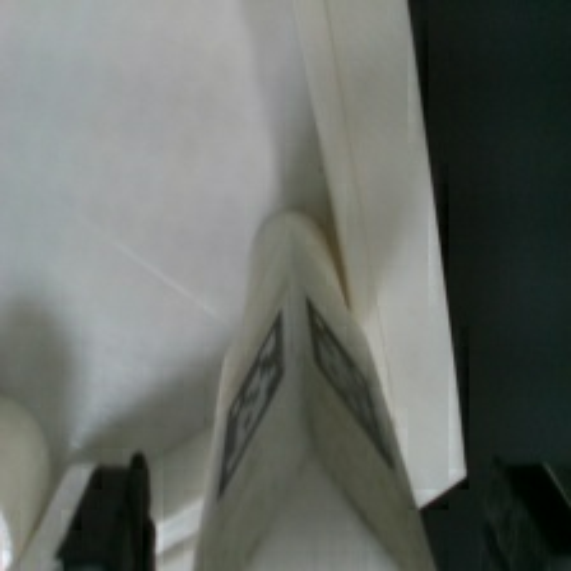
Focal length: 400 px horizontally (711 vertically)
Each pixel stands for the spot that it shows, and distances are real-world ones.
Give an estimate of the distance between point x=332, y=215 and point x=353, y=358. Tell me briefly. That's roughly 51 millimetres.
How much distance separates the camera from point x=19, y=248? Tell me briefly. That's 139 millimetres.
How far away from the viewer does point x=452, y=383 sit? Tell me briefly. Around 130 millimetres.
Is point x=47, y=337 out past 310 millimetres from the camera? Reply YES or NO. NO
